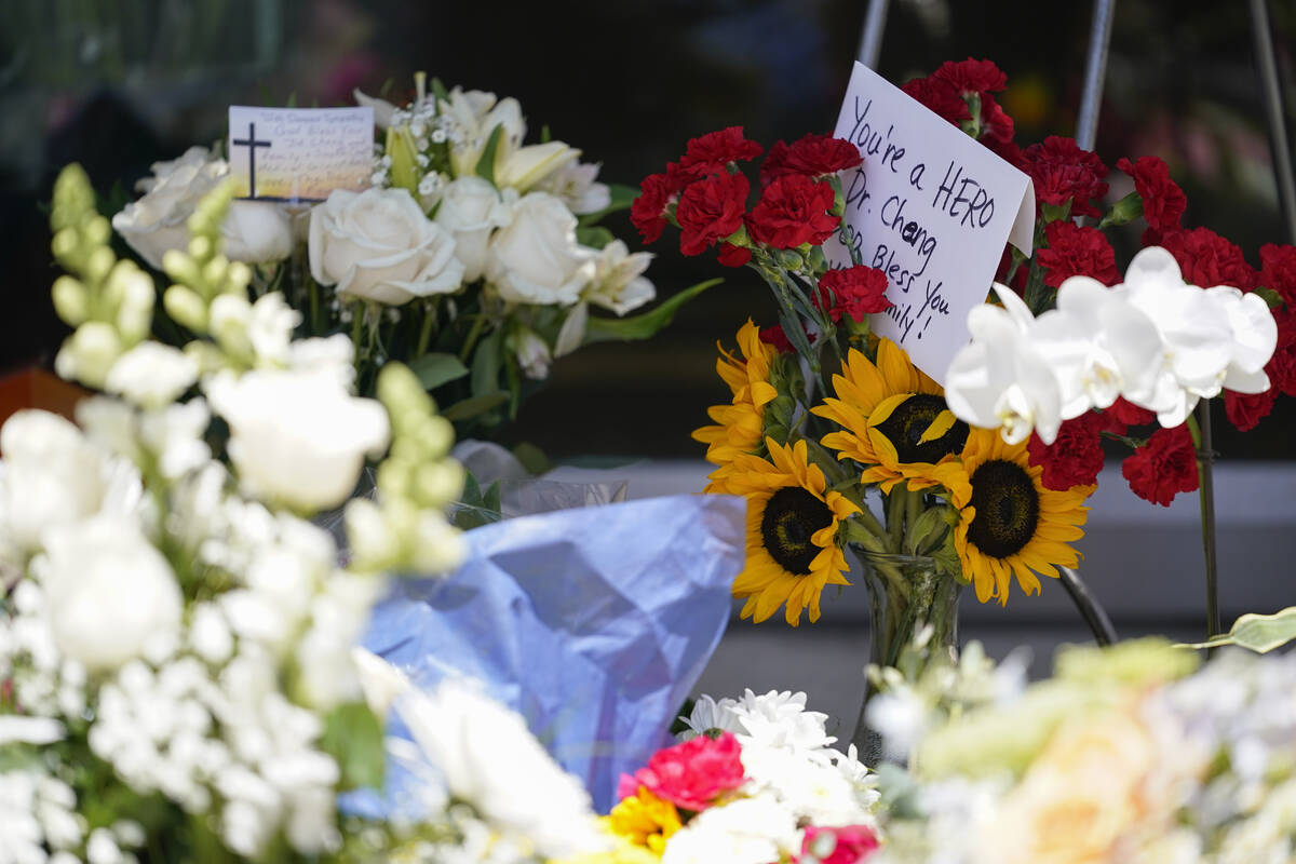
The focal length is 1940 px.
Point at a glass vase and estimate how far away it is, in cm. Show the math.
Pixel: (903, 621)
Edge pixels: (873, 764), (919, 556)
Apparent span = √((919 - 873)² + (764 - 556)²) = 213 px
Actual span ≈ 15.1 cm
Distance = focal length · actual span / apparent span = 1940 · 15.1 / 213 = 137.5 cm
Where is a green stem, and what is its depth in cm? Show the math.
Pixel: (1206, 513)
Edge pixels: (1201, 402), (1214, 635)
Apparent span = √((1214 - 1201)² + (635 - 402)²) = 233 px
Actual span ≈ 17.9 cm
Distance = focal length · actual span / apparent span = 1940 · 17.9 / 233 = 149.0 cm
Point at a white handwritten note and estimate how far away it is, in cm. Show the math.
Pixel: (925, 216)
Edge pixels: (864, 66), (942, 382)
Apparent span = √((942 - 864)² + (382 - 66)²) = 325 px
Actual span ≈ 22.4 cm
Distance = focal length · actual span / apparent span = 1940 · 22.4 / 325 = 133.7 cm
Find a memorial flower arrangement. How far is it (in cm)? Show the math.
Pixel: (429, 251)
Edge pixels: (112, 219), (704, 286)
Apparent span = √((704 - 112)² + (286 - 219)²) = 596 px
Actual span ≈ 47.3 cm
Distance = focal length · actual span / apparent span = 1940 · 47.3 / 596 = 154.0 cm
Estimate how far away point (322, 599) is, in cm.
92.4
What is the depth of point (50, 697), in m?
0.991
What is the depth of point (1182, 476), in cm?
129.4
